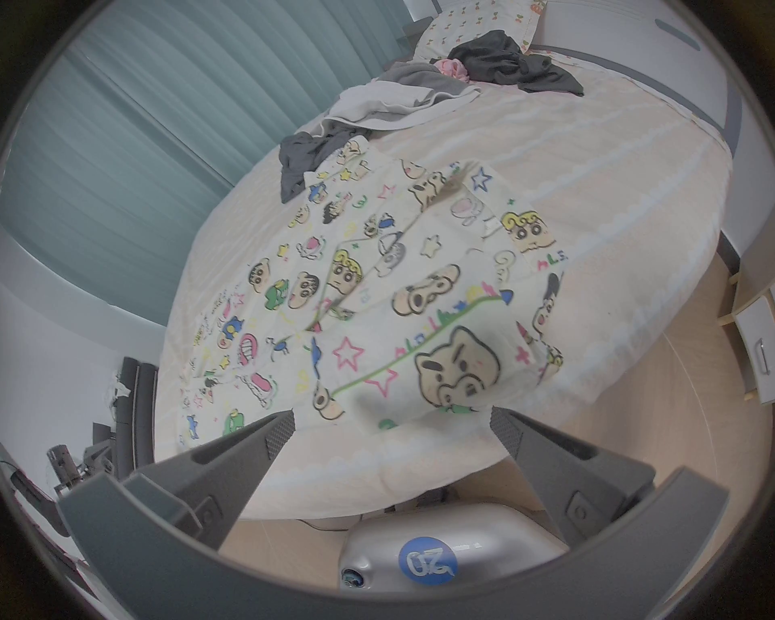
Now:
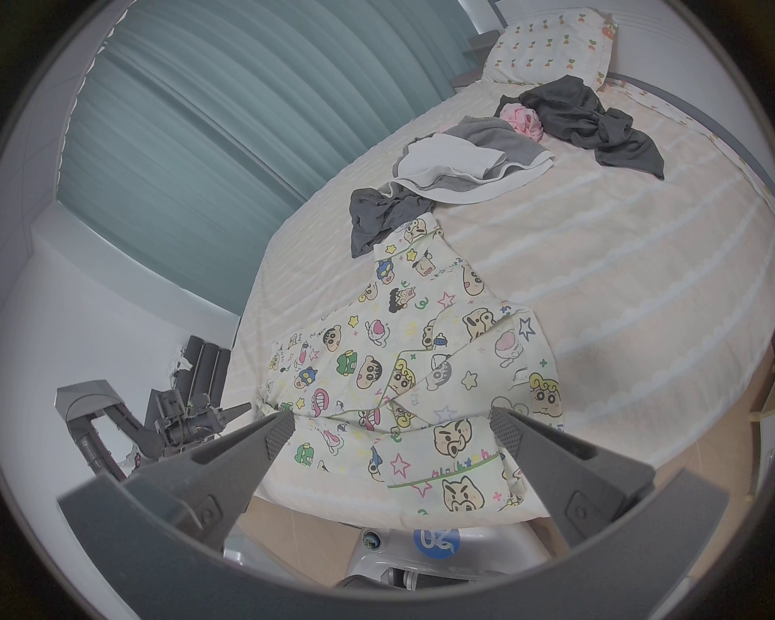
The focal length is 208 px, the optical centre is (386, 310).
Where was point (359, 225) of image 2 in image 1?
[289, 166]
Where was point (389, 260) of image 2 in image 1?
[321, 184]
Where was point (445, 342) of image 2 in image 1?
[391, 222]
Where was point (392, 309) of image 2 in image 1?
[327, 220]
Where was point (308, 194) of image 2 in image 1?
[236, 180]
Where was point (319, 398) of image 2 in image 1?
[246, 346]
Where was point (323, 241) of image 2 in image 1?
[251, 206]
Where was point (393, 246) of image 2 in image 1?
[325, 172]
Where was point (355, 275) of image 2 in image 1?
[285, 215]
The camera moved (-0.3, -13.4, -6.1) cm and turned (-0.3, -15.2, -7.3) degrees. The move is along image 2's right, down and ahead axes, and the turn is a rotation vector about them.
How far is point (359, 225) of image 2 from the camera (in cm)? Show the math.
Match in image 1: (289, 166)
Lens distortion: too large to triangulate
Depth by eye ≈ 47.8 cm
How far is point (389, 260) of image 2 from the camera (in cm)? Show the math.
Match in image 1: (321, 184)
Lens distortion: too large to triangulate
Depth by eye ≈ 39.7 cm
